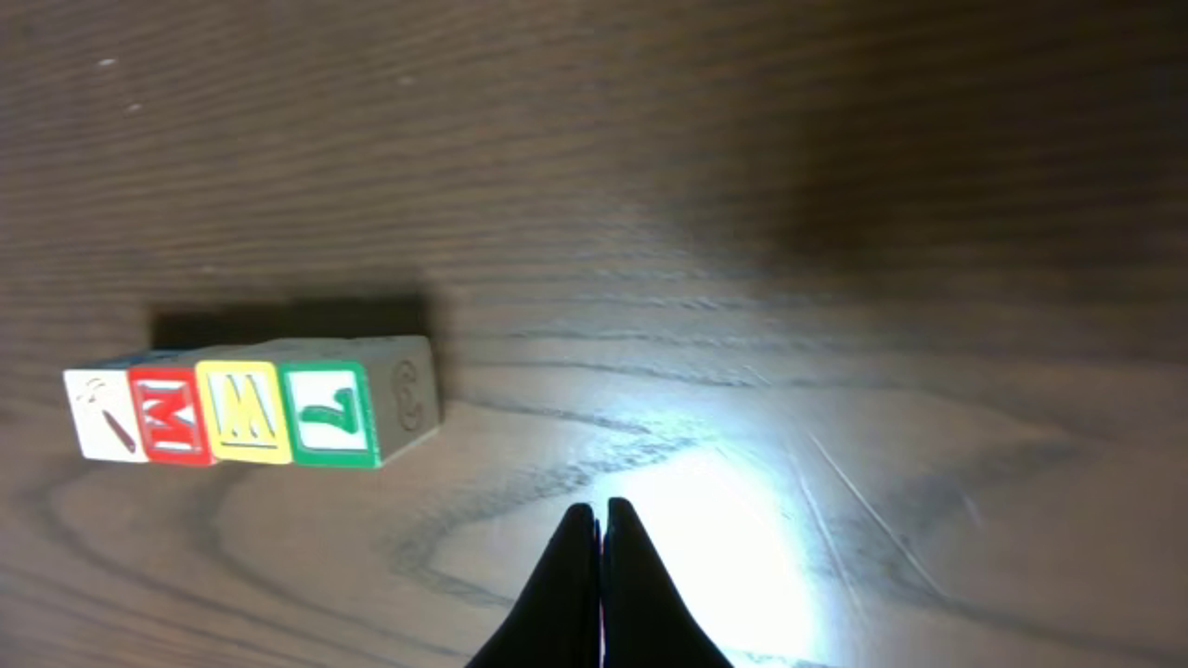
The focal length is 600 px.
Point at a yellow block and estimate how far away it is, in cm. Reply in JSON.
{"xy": [236, 383], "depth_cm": 16.9}
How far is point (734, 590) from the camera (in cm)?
16.5
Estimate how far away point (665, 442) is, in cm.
16.3
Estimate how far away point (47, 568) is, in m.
0.271
